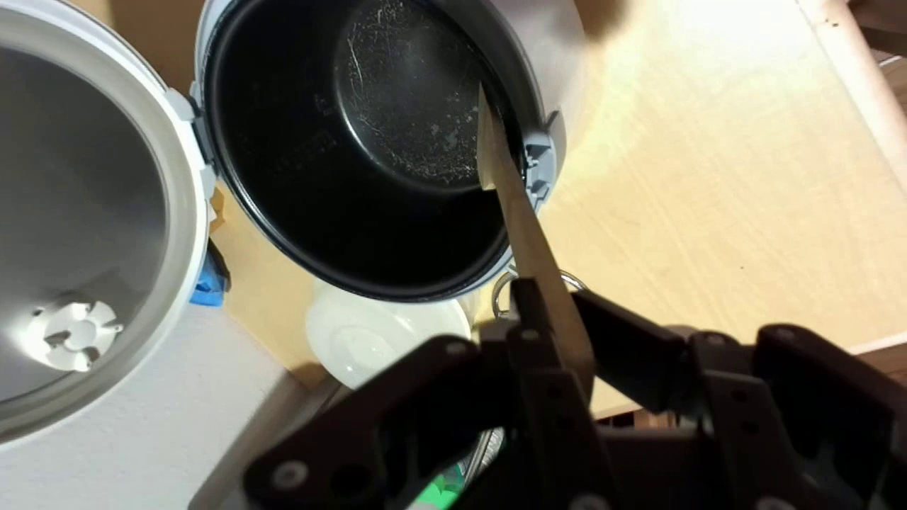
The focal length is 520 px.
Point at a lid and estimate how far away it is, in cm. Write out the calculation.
Pixel: (102, 186)
Edges: (106, 27), (106, 389)
Span in the image = 389 - 27 = 362 px
Actual span ~ 23.3 cm
Depth = focal length * actual span / span in the image = 520 * 23.3 / 362 = 33.5 cm
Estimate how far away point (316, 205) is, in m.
0.461
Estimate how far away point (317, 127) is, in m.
0.482
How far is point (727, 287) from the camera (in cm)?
55.7
